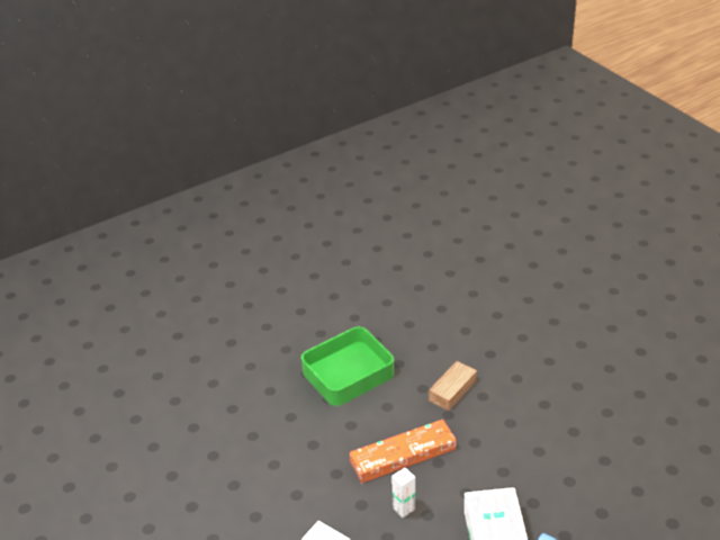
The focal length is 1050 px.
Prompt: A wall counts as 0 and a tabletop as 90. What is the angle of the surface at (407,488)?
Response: Around 1°.

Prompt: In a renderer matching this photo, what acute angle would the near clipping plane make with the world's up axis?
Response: Around 40°.

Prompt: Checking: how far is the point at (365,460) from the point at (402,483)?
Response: Around 7.7 centimetres.

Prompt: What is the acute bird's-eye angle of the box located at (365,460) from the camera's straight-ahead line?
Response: Around 69°.

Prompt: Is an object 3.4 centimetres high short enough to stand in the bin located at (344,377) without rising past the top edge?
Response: No.

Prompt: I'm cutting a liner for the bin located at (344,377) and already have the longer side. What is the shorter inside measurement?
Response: Around 7.0 centimetres.

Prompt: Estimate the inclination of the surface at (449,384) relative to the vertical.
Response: Around 90°.

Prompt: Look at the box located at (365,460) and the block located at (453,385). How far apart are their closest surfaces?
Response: Around 2.7 centimetres.

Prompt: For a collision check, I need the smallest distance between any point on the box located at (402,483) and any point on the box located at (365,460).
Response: Around 3.8 centimetres.

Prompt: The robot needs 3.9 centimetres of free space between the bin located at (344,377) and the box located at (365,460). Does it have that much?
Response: Yes.

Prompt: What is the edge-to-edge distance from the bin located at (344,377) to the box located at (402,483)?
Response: Around 14.7 centimetres.

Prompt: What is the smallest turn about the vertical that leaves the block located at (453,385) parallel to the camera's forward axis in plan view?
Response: Around 40°.

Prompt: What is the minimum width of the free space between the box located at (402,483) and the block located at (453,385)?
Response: Around 12.9 centimetres.

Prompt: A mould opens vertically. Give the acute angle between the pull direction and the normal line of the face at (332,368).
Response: Around 0°.

